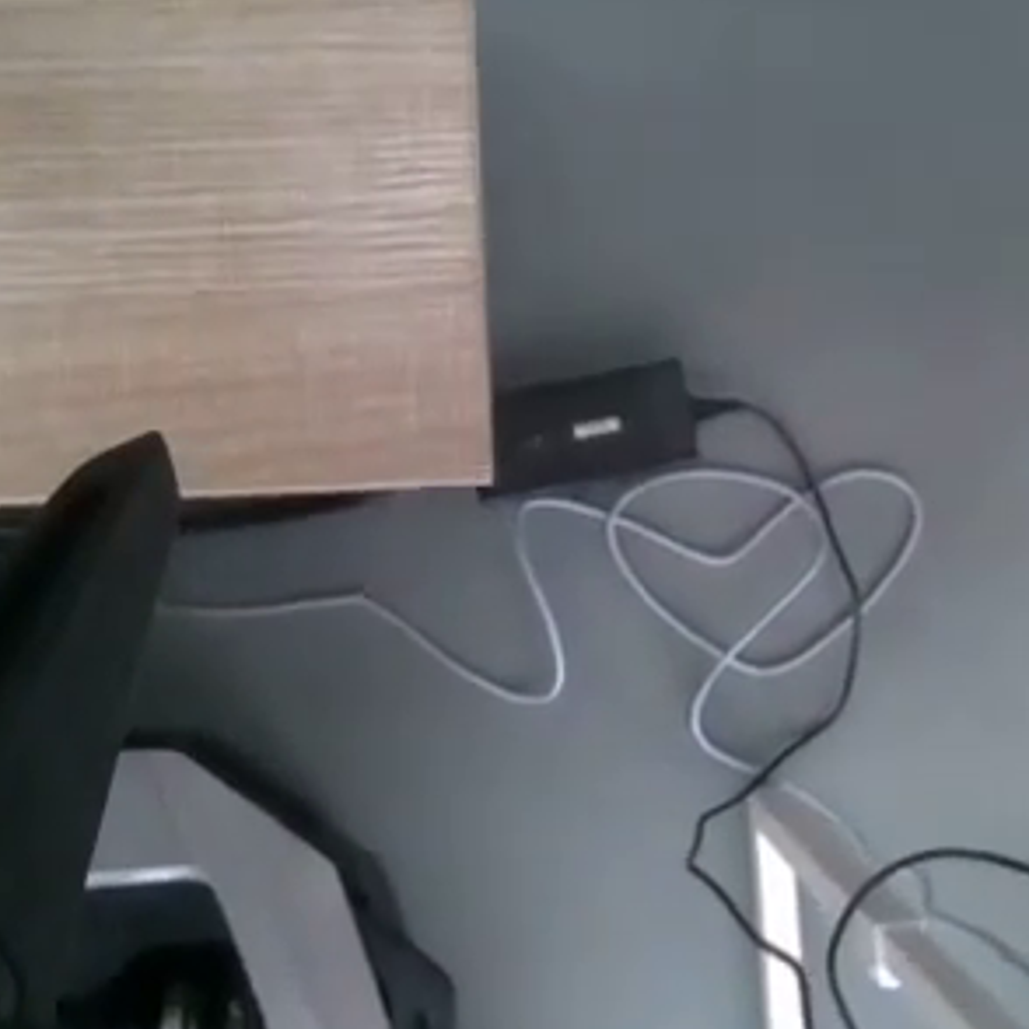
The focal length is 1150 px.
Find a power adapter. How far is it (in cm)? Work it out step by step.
Location: (596, 425)
Opposite edges: (576, 380), (593, 476)
Size in pixels = √((593 − 576)² + (476 − 380)²) = 97 px
Actual size ≈ 8.9 cm
Distance from the camera = focal length × actual size / size in pixels = 1150 × 8.9 / 97 = 105.5 cm
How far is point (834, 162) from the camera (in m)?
1.099
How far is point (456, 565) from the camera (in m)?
1.074
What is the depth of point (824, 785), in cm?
109.5
